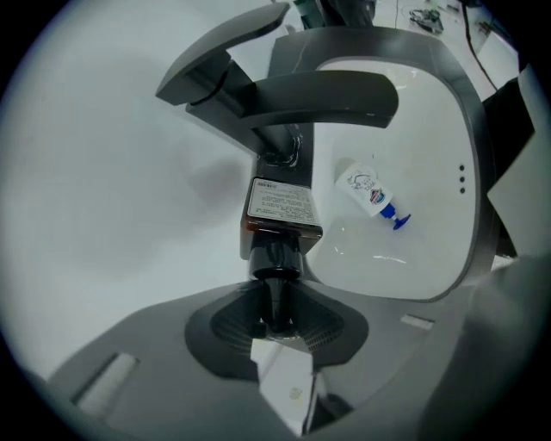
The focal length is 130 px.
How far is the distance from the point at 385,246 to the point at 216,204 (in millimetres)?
340

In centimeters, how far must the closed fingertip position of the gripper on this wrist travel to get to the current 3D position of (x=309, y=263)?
11.2

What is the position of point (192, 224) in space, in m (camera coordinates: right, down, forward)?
(-0.097, 0.005, 0.136)

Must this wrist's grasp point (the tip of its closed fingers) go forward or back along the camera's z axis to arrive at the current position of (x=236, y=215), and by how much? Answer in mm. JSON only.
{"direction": "forward", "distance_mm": 93}

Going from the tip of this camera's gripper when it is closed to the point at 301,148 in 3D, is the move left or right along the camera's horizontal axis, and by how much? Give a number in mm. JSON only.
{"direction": "right", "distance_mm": 32}

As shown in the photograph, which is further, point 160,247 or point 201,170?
point 201,170

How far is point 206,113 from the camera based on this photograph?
0.260 feet

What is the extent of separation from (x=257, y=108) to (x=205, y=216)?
0.132 meters

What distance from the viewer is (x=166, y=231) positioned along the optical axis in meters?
0.109

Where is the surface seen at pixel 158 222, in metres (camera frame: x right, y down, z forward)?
(-0.113, 0.003, 0.101)

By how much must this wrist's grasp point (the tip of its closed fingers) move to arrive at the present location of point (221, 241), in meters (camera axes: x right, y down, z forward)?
(-0.087, -0.021, 0.071)

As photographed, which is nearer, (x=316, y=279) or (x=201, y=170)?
(x=201, y=170)

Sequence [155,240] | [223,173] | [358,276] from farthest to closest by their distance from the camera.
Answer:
[358,276], [223,173], [155,240]

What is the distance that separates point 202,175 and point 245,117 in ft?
0.287

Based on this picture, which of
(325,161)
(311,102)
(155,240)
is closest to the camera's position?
(311,102)

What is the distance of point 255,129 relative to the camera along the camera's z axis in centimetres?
10.6

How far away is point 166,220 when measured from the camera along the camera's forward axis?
108mm

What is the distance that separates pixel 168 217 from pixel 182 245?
1.43 inches

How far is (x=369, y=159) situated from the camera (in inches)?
10.03

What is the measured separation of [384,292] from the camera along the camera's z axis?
0.516 feet

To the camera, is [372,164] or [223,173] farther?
[372,164]

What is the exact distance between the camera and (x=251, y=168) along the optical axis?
8.48 inches

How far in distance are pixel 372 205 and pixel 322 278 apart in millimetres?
177

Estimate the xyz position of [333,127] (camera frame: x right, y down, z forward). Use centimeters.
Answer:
(13.2, -20.9, 24.4)

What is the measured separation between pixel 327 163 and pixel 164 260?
295 millimetres

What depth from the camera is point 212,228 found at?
164mm

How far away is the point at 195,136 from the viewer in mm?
120
